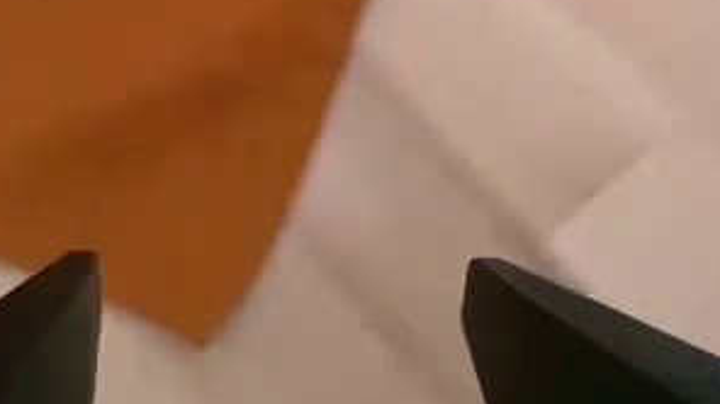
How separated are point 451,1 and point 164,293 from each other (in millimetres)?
109

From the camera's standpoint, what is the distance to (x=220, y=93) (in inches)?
8.27

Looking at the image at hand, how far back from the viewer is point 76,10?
214mm

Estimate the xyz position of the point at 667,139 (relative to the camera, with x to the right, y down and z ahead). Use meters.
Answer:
(0.073, -0.016, 0.210)

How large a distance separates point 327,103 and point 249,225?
39 mm

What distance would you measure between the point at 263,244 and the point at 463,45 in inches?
2.91

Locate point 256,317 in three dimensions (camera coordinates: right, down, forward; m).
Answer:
(-0.028, 0.031, 0.210)

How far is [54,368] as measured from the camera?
3.03 inches

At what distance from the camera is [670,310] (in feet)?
0.681

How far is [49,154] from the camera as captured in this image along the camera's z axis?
20.9 centimetres

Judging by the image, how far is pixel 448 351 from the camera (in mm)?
208

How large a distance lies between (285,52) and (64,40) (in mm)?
64

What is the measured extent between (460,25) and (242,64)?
0.058 metres

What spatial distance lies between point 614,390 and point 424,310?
0.414ft

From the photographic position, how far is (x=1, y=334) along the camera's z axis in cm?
7.3

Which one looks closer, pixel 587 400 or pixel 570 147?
pixel 587 400

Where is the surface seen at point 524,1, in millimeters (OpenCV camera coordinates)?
(41, -52, 214)

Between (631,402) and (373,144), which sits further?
(373,144)

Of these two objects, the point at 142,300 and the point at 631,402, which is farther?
the point at 142,300

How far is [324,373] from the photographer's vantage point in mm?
209

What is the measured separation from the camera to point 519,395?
0.100 metres
